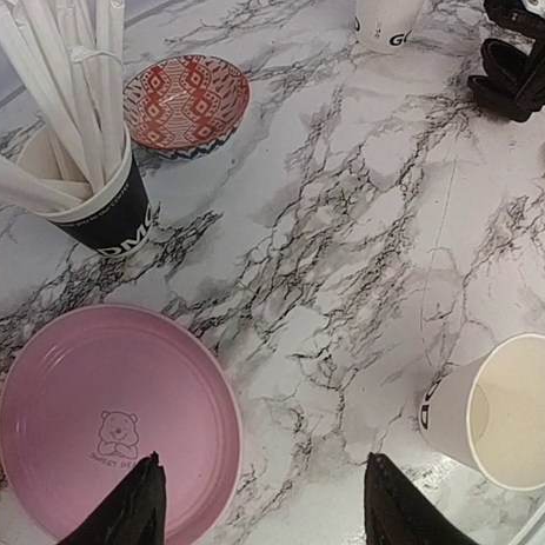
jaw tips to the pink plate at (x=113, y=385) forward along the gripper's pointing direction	16.0 centimeters.
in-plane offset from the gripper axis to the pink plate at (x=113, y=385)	Left: 11.6 centimeters and down: 11.3 centimeters.
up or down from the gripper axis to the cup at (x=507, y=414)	Down.
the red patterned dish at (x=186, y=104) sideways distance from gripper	Left: 7.5 centimeters.
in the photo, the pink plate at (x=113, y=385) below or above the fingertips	Above.
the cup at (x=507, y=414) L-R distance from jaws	Right: 18.2 centimeters.
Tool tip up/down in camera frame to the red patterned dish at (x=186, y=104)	Up.
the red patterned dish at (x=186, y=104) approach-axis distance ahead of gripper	33.8 centimeters.
